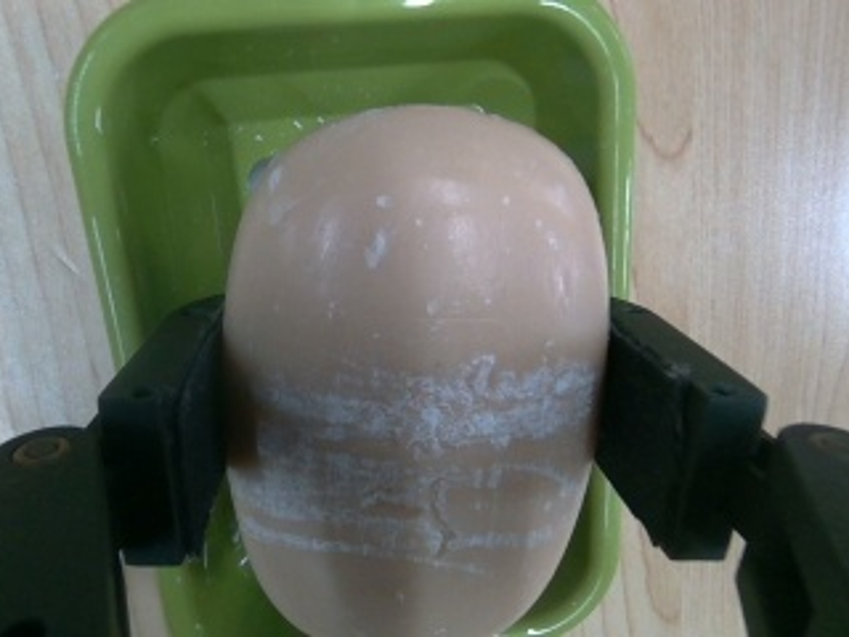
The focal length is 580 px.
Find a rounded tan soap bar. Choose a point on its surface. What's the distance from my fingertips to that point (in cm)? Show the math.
Where the fingertips would meet: pixel (418, 351), depth ≈ 11.2 cm
Rounded tan soap bar: pixel (417, 293), depth ≈ 6.5 cm
Forward = object depth - fingertip depth = 6.5 - 11.2 = -4.7 cm
Right of the fingertips ≈ -0.4 cm
Down from the fingertips ≈ -0.9 cm
Straight-line distance = √(forward² + right² + down²) = √((-4.7)² + (-0.4)² + (-0.9)²) = 4.8 cm
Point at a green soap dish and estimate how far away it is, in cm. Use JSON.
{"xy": [210, 78], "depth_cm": 10.6}
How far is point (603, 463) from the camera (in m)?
0.08
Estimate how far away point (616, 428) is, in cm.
8.0
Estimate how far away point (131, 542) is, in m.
0.07
